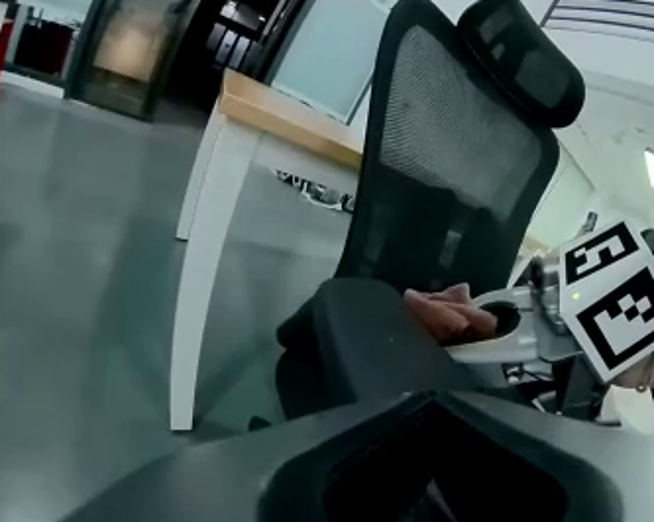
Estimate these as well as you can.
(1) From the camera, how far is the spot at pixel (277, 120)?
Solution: ~37.0 cm
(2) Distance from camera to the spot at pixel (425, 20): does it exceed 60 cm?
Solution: No
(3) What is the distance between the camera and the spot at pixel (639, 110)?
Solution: ~178.2 cm
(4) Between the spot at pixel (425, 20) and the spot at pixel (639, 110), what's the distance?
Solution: ~363.6 cm
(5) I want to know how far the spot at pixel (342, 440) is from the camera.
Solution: ~7.0 cm
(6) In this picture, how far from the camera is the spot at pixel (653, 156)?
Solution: ~186.4 cm
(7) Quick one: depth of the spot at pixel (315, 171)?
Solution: ~43.4 cm
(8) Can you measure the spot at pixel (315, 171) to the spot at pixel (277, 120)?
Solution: ~9.3 cm
